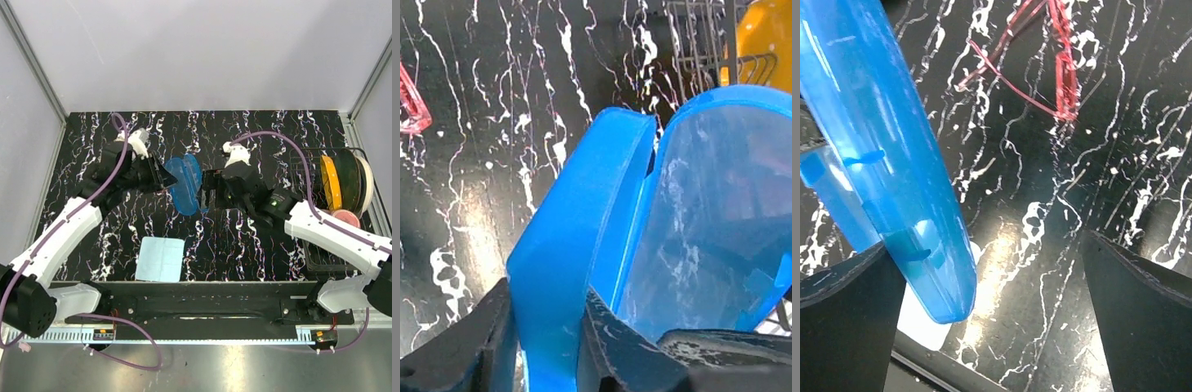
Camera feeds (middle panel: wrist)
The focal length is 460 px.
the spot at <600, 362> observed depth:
0.08 meters
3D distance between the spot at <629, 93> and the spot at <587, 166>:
0.40 meters
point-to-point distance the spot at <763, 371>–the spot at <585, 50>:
0.46 meters
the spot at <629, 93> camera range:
0.51 meters
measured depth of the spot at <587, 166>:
0.12 meters
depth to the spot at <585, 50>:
0.47 meters
